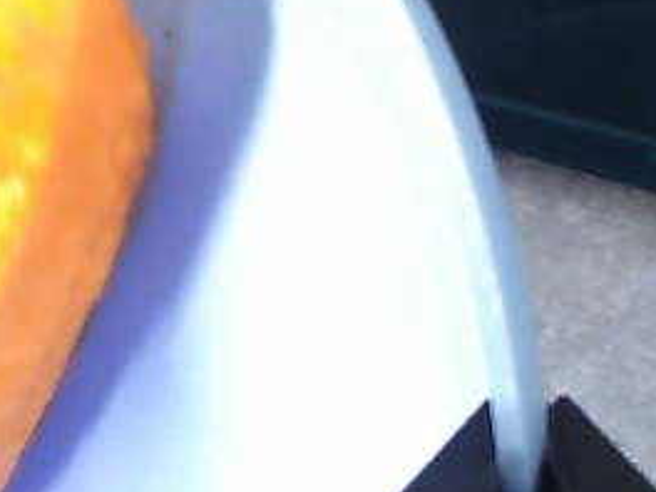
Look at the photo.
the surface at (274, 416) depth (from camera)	5.8 in
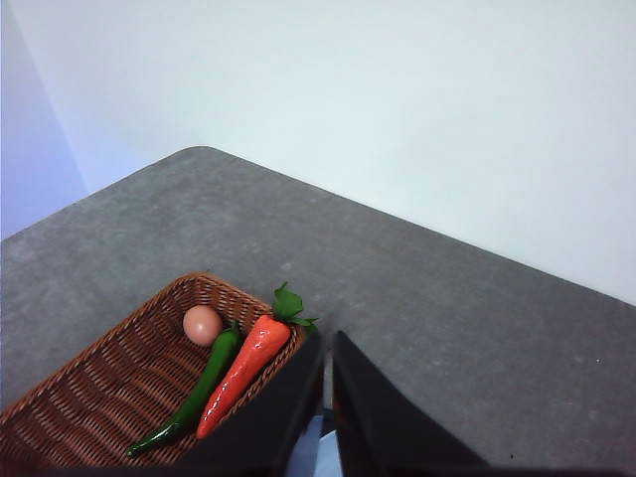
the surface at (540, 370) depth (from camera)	20.7 in
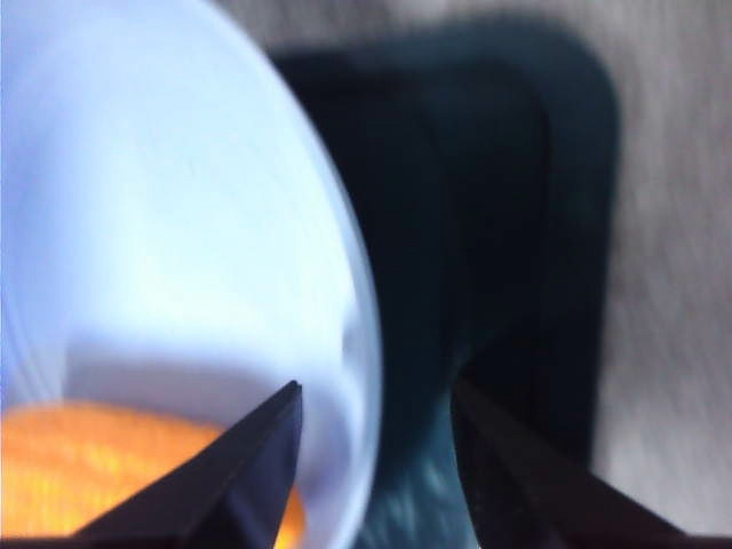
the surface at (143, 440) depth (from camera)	5.6 in
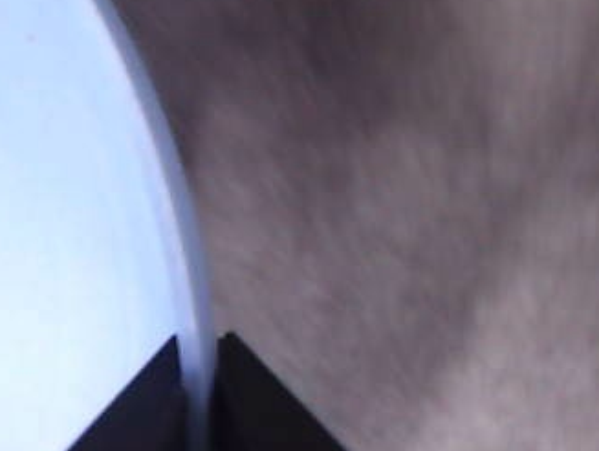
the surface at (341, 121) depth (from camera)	6.6 in
